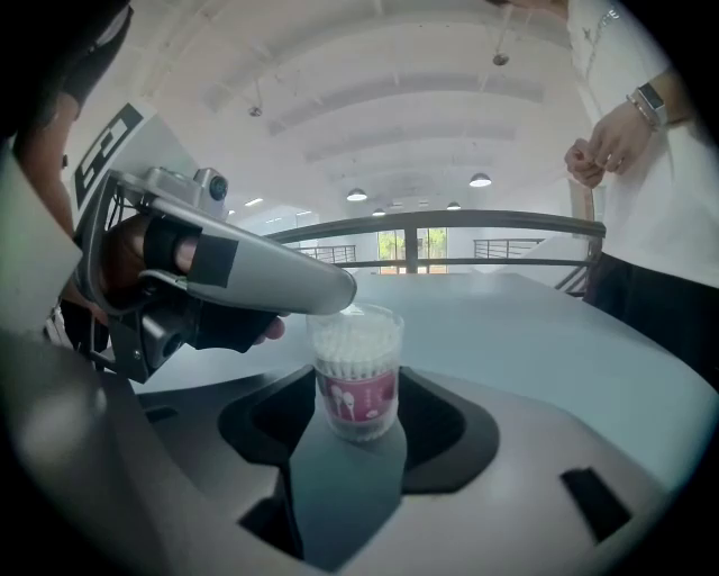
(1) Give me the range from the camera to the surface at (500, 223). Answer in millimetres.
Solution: 629 millimetres or so.
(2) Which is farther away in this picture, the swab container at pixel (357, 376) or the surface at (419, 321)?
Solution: Looks like the surface at (419, 321).
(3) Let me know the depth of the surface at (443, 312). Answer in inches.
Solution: Somewhere near 11.7 inches.
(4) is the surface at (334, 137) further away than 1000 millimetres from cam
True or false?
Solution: True
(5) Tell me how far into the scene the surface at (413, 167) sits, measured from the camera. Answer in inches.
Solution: About 157.6 inches.
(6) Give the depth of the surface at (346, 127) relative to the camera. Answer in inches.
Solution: That's 112.6 inches.
